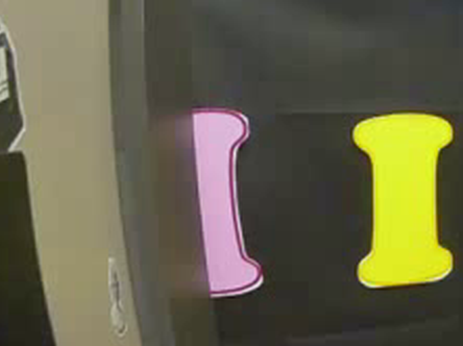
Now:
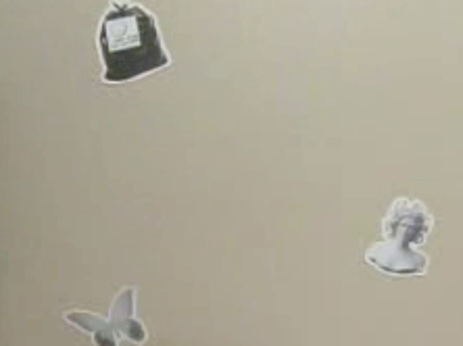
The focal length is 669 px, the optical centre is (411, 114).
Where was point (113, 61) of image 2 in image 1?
moved
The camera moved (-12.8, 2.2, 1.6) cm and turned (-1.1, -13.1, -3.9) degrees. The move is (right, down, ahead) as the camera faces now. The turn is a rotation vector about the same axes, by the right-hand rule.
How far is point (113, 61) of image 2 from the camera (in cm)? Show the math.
Match in image 1: it moved, so can't triangulate
Depth ~ 27.6 cm
